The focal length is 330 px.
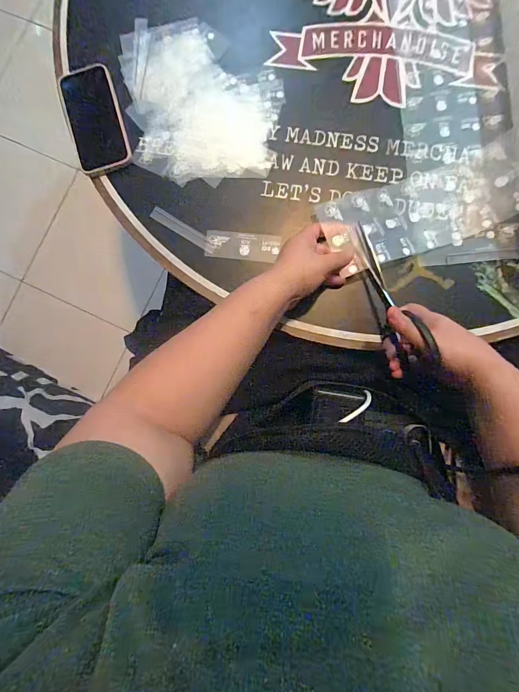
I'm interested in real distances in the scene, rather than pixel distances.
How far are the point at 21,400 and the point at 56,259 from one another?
514 mm

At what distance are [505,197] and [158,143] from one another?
471 mm

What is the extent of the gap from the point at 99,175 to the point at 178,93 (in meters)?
0.162

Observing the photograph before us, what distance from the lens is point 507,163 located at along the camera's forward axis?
42.6 centimetres

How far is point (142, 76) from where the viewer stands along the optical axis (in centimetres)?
47.2

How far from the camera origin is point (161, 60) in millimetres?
473

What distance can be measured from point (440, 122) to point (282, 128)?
214mm

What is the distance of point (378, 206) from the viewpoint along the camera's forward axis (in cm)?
44.1

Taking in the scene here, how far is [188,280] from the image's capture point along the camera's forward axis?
45.8 centimetres

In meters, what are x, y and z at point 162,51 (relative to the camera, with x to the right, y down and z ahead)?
(-0.141, -0.427, 0.474)

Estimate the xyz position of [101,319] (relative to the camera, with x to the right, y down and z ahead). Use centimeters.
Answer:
(-56.1, -9.4, 117.7)

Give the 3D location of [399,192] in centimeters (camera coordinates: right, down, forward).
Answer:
(18.8, -20.6, 44.9)

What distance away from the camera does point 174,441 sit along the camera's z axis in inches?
12.48

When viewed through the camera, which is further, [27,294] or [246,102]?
[27,294]

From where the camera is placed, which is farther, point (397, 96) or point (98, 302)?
point (98, 302)

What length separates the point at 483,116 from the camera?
1.475 ft

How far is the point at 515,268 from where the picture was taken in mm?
439

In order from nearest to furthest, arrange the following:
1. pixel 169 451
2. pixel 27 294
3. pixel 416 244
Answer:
pixel 169 451, pixel 416 244, pixel 27 294

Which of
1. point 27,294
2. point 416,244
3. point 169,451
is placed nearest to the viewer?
point 169,451

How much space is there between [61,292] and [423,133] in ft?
3.599

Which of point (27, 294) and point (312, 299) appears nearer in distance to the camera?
point (312, 299)

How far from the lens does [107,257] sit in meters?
1.148

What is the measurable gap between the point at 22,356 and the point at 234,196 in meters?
0.959
